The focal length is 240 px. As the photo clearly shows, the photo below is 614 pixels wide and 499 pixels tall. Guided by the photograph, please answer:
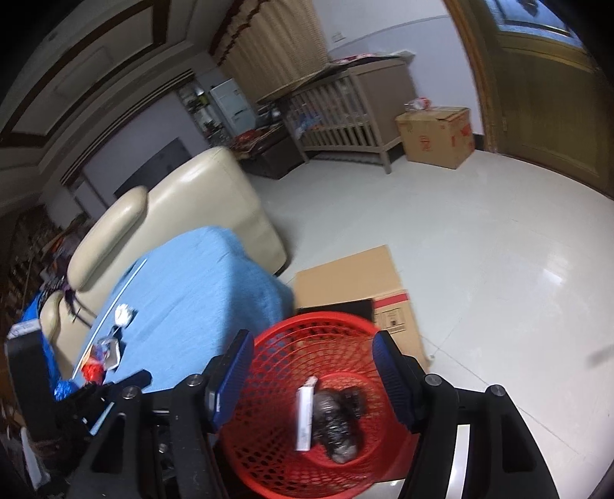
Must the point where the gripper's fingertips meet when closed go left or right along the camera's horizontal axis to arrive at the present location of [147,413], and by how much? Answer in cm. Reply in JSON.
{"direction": "left", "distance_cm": 6.3}

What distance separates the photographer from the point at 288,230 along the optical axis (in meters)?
1.586

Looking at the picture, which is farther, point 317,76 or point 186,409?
point 317,76

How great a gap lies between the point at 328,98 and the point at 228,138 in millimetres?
3282

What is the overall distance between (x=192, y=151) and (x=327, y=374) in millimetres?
4655

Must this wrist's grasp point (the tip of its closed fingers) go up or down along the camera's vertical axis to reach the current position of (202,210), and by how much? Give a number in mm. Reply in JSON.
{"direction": "up", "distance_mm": 255}

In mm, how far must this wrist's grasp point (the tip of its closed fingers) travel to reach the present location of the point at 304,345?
212

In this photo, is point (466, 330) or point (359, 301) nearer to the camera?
point (359, 301)

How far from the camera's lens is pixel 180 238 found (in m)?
0.644

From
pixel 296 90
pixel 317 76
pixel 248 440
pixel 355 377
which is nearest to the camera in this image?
pixel 248 440

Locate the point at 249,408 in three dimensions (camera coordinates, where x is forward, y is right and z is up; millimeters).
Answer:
(277, -83, -191)

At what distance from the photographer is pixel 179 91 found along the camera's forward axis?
2971mm

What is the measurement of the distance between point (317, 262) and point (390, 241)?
1.304ft

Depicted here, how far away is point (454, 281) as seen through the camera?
80.8 centimetres

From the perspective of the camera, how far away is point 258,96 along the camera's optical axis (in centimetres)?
301.7

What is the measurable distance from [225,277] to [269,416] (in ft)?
0.748

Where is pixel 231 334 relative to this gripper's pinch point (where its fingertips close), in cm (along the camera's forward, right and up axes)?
(16.2, -10.5, -4.9)

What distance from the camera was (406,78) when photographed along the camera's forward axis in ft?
4.088

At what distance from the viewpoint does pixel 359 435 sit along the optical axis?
0.256 m

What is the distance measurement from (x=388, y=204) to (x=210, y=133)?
4.031 meters

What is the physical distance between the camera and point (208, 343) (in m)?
0.276

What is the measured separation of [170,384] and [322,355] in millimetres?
227

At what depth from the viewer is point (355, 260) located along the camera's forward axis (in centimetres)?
50.6

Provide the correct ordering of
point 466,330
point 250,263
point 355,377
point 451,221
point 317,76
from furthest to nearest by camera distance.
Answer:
point 317,76, point 451,221, point 466,330, point 250,263, point 355,377

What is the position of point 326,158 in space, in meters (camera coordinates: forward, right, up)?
(2.296, 0.170, 1.171)

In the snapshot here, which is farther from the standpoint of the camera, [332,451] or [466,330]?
[466,330]

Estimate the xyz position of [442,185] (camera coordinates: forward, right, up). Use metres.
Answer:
(1.226, 0.818, 0.519)
